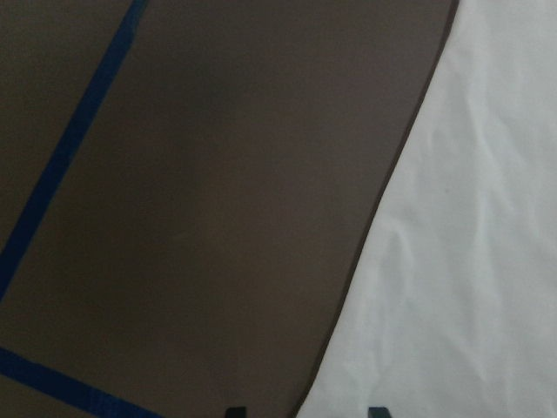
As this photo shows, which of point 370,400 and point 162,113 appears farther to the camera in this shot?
point 162,113

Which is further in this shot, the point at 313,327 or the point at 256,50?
the point at 256,50

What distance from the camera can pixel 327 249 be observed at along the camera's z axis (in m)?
0.182

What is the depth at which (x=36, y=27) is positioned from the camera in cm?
20.3

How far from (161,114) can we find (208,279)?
82 millimetres

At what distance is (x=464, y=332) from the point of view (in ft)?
0.575

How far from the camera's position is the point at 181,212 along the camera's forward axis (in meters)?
0.186

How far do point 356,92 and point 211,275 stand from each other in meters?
0.110

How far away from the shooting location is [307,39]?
0.201m

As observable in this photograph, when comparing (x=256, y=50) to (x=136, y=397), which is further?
(x=256, y=50)

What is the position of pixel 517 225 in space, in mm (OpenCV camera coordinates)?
(109, 6, 184)

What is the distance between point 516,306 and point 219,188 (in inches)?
5.59

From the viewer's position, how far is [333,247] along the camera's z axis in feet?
0.599

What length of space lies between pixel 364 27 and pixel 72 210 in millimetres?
166

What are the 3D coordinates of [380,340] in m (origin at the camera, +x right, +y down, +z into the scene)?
(0.044, 0.056, 0.175)

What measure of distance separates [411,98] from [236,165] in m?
0.090

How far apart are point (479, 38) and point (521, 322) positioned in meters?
0.137

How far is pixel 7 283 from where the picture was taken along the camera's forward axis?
180mm

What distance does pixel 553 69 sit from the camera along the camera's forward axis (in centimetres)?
19.8

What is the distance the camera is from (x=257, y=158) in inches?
7.49

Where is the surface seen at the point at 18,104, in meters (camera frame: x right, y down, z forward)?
(-0.126, -0.052, 0.195)
